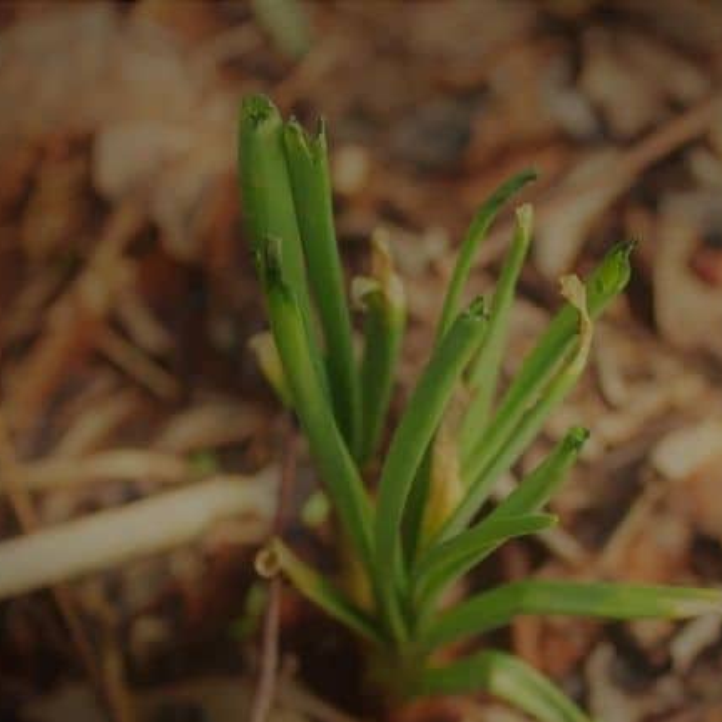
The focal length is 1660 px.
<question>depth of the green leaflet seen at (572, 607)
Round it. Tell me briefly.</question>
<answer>The camera is 0.23 metres from the green leaflet seen at (572, 607).</answer>
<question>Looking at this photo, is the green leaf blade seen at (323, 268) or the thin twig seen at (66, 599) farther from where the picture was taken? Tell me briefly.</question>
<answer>The thin twig is the farther one.</answer>
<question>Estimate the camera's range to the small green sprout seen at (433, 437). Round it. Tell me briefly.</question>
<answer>0.22 metres, roughly.</answer>
